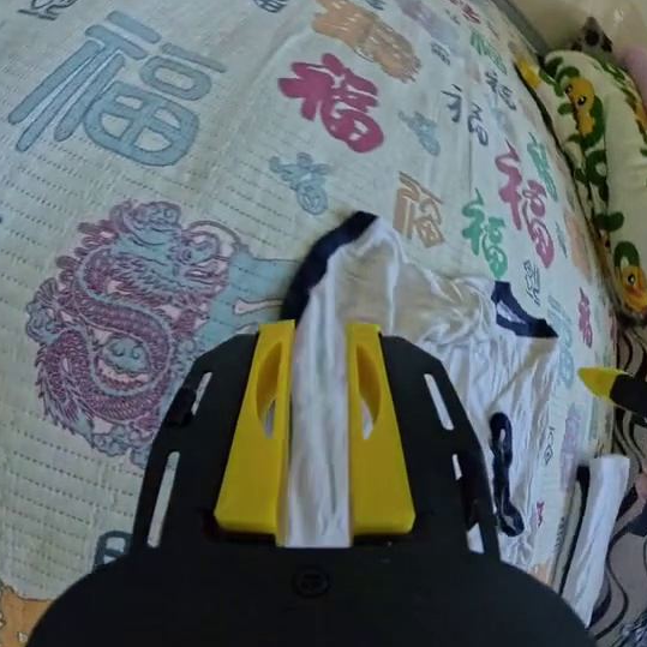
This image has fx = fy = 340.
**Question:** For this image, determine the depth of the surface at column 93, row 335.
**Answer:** Around 14.9 centimetres

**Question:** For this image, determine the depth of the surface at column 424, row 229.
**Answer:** Around 28.4 centimetres

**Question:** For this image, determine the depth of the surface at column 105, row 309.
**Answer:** Around 15.3 centimetres

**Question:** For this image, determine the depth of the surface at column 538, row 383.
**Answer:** Around 34.0 centimetres

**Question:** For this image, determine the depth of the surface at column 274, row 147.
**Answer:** Around 22.0 centimetres

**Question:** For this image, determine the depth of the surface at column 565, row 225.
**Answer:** Around 53.6 centimetres

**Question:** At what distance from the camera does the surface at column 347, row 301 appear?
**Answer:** Around 22.9 centimetres

